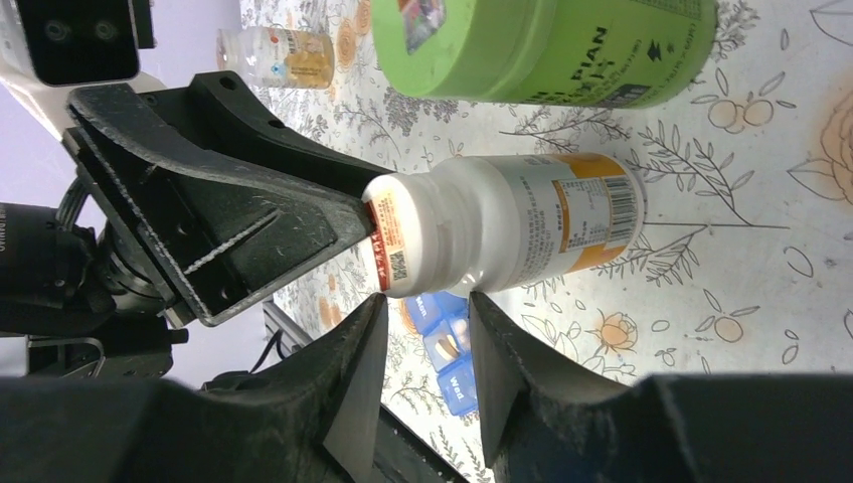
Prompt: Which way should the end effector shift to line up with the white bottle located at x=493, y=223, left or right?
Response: right

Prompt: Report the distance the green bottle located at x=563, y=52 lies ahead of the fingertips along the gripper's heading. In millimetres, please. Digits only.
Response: 30

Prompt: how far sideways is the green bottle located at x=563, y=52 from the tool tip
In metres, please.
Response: right 0.04

